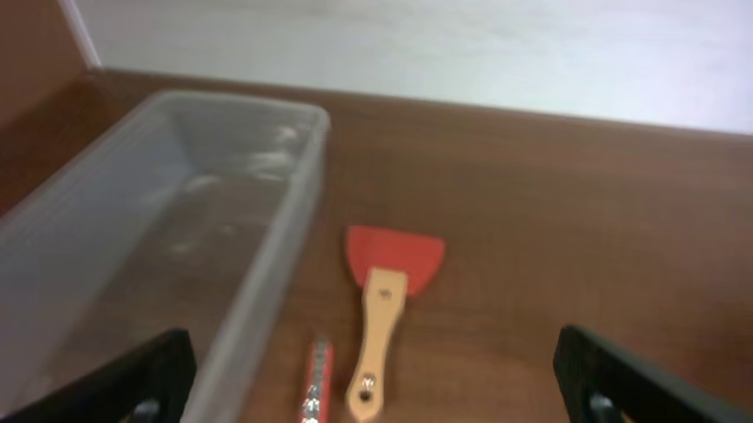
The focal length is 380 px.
Input: Advance the TCP 20 inches along its approach direction: would it remain short of the orange scraper? (yes/no)
Output: No
Input: Is the gap between the fingertips and the container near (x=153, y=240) smaller than 30 inches? (yes/no)
Output: Yes
Input: My fingers vs the orange scraper: how far apart, left to right?
Output: 0.6 inches to the right
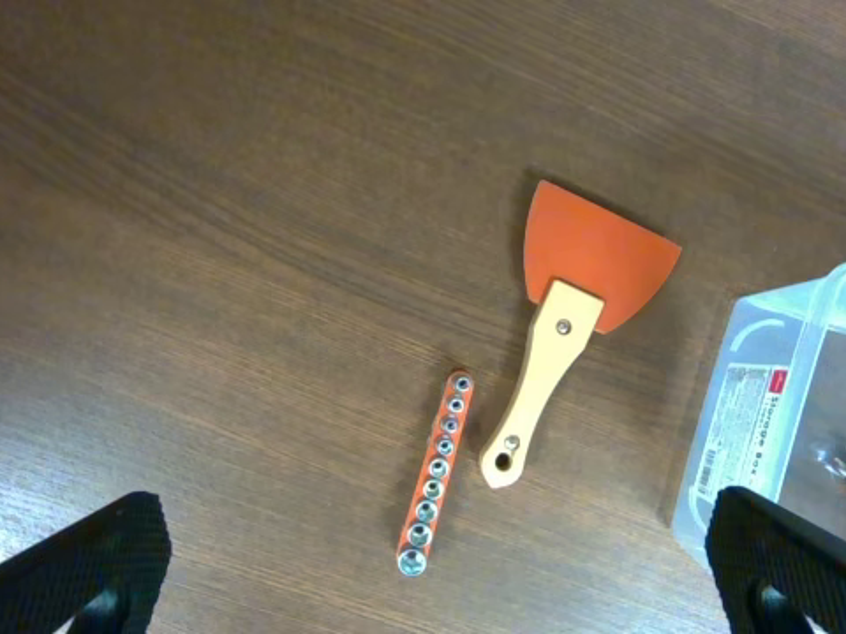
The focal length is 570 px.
Input: Advance the TCP 19 inches along its approach direction: would it remain short of the orange scraper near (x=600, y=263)? (yes/no)
Output: No
Input: Is the gap between the fingertips and the wooden handle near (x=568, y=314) smaller than 13 inches? (yes/no)
Output: Yes
Input: My fingers vs the white label: how far apart, left to right?
Output: 6.3 inches to the right
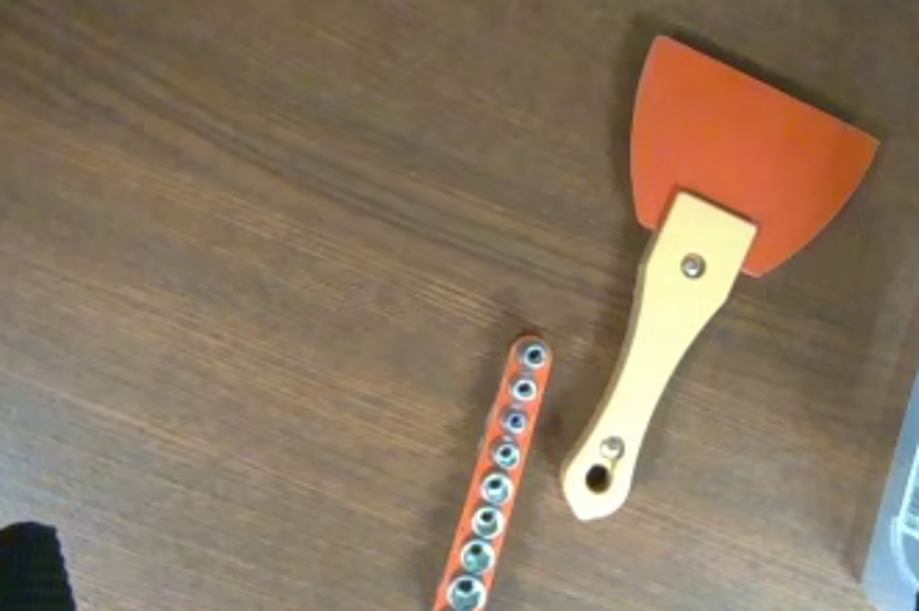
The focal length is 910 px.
Input: Advance the TCP 20 inches along its approach direction: would it remain short of the orange scraper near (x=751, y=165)? (yes/no)
Output: No
Input: Is the gap between the fingertips and the wooden handle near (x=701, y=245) smaller than 22 inches? (yes/no)
Output: Yes
Input: My fingers vs the orange scraper: how far apart, left to right?
Output: 3.8 inches to the right
